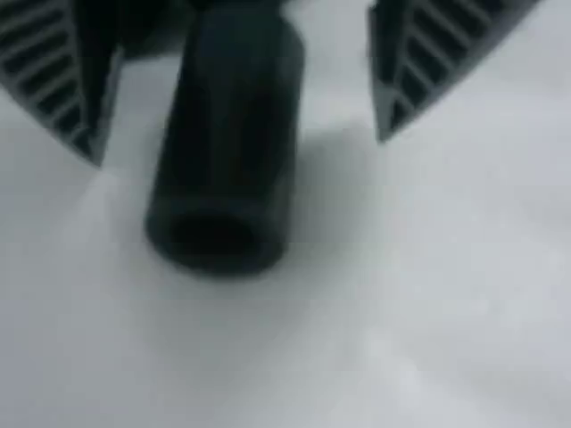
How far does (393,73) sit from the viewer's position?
0.080 m

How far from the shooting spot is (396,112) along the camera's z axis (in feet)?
0.295

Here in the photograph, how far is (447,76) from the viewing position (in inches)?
2.94

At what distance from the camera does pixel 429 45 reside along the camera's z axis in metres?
0.072

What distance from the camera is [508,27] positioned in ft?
0.209

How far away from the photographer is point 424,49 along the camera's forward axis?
0.073 metres

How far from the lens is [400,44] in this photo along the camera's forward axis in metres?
0.074

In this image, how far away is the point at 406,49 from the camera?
74 mm

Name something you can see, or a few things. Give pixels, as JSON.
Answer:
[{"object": "black sleeve", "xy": [224, 160]}]
